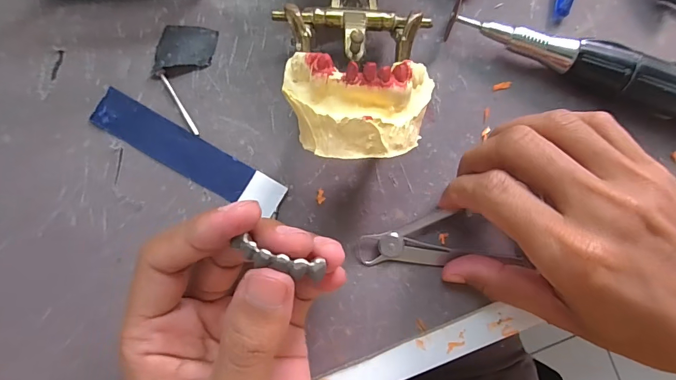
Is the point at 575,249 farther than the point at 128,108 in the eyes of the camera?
No

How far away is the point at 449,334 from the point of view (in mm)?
209

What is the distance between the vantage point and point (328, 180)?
8.56 inches

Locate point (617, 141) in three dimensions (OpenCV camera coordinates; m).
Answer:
(0.126, -0.022, 0.171)

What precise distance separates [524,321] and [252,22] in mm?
222

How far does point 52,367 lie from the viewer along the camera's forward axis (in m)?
0.201

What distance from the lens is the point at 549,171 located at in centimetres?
15.7

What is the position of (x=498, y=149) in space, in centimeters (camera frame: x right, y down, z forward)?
(7.0, -1.7, 16.9)

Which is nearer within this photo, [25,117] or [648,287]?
[648,287]

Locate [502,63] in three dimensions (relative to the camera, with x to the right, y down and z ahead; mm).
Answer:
(96, -73, 229)

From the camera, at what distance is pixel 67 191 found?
21.5cm

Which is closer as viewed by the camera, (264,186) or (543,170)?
(543,170)

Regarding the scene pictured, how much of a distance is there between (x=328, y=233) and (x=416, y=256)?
4.8 cm

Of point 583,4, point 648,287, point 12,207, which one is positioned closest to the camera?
point 648,287

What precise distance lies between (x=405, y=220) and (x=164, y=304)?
0.391ft

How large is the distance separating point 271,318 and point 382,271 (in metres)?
0.089

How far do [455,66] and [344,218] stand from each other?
0.353 feet

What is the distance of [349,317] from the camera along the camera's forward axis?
0.677 feet

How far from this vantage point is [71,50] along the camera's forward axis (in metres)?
0.226

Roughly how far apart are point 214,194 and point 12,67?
0.118 metres

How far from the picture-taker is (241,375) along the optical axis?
0.132 m

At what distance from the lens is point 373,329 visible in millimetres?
205

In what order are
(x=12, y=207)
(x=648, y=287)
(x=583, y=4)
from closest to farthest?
(x=648, y=287)
(x=12, y=207)
(x=583, y=4)
